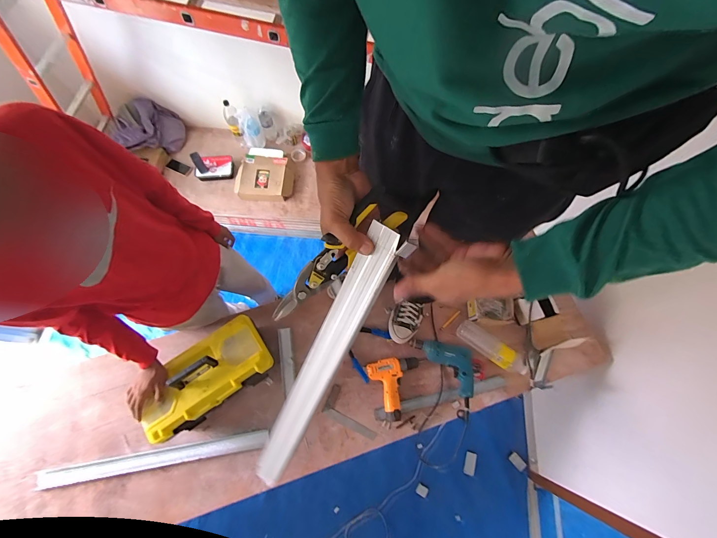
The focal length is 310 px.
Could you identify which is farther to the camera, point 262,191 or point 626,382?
point 262,191

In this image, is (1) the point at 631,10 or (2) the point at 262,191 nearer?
(1) the point at 631,10

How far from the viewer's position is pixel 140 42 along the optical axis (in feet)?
4.659

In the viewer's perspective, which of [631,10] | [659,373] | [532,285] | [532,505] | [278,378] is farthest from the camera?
[532,505]

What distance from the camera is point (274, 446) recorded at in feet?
1.915

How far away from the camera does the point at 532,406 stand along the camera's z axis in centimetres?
164.8

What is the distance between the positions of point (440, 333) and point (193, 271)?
0.896m

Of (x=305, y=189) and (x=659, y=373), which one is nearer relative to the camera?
(x=659, y=373)

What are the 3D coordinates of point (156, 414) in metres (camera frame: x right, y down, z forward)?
(-0.575, 0.414, 0.885)

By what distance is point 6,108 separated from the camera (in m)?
0.512

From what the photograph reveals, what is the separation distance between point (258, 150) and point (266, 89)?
0.350m

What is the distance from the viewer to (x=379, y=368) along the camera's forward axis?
1090 mm

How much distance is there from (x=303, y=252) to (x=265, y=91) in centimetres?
99.7

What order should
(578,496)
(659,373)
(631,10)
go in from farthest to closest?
(578,496) → (659,373) → (631,10)

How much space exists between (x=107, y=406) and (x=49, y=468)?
217 mm

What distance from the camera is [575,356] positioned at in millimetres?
1195

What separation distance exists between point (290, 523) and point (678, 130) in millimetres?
1892

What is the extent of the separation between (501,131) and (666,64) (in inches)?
4.53

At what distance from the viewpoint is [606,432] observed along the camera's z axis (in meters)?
1.309

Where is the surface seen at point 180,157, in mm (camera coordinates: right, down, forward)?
(-1223, -766, 2136)

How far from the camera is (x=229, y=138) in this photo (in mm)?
2082

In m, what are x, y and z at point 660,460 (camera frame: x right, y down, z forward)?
(1.075, 0.684, 1.109)

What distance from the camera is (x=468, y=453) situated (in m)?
1.622
